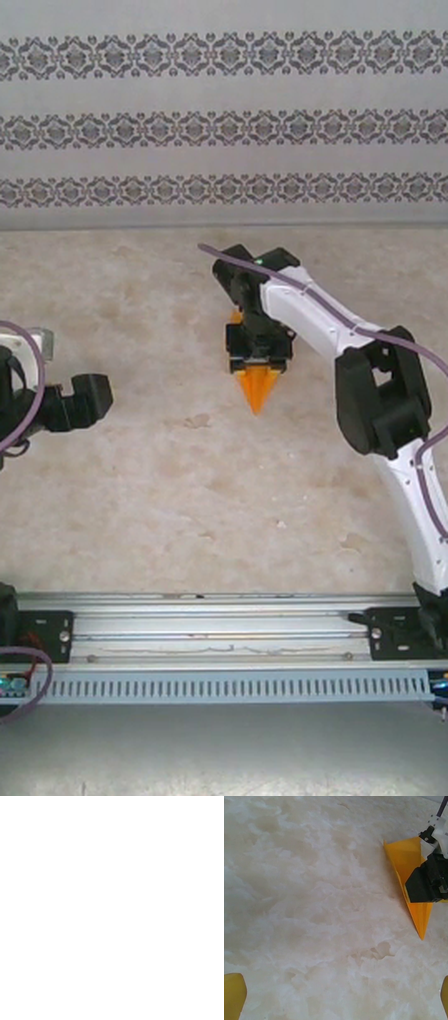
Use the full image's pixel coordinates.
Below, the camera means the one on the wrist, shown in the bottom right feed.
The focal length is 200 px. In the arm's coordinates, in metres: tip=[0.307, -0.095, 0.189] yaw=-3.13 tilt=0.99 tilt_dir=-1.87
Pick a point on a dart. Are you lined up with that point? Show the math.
Dart: pixel (407, 856)
Where the gripper would land if lowered straight down: (280, 1001)
Error right in the image ≈ 0.199 m
Error up in the image ≈ 0.263 m
Image right, in the arm's axes = (cos(yaw), sin(yaw)) = (cos(-3.13), sin(-3.13)) = (-1.000, -0.012)
Image up, in the arm's axes = (-sin(yaw), cos(yaw)) = (0.012, -1.000)
Move = error right × image right + error up × image up = 0.199 × (-1.000, -0.012) + 0.263 × (0.012, -1.000) = (-0.196, -0.265) m
New position = tip + move = (0.307, -0.095) + (-0.196, -0.265) = (0.111, -0.360) m
Distance to move = √((-0.196)² + (-0.265)²) = 0.330 m
Lined up (within 0.02 m)? 0.330 ≥ 0.02, so no
